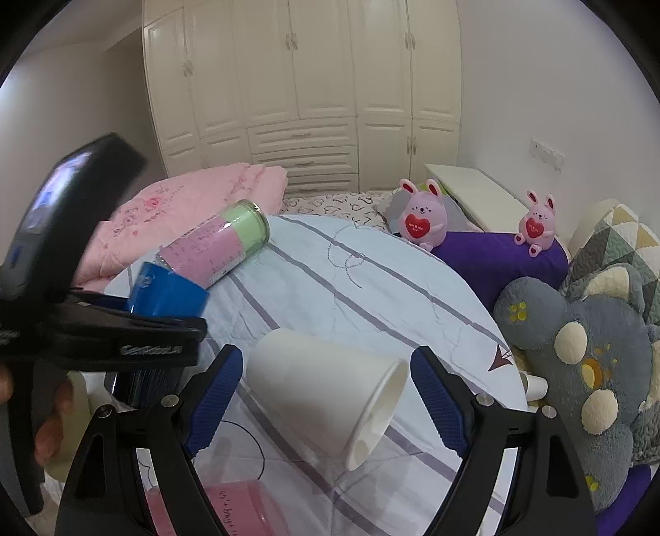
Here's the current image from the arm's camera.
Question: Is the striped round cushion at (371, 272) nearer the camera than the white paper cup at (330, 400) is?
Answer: no

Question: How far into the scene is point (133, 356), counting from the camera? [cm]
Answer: 8.2 cm

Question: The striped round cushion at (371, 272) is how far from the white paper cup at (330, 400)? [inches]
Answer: 7.1 in

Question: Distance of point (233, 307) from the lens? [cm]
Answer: 25.1 cm

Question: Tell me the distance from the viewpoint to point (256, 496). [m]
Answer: 0.089 m

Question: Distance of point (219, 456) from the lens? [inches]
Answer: 5.5 in

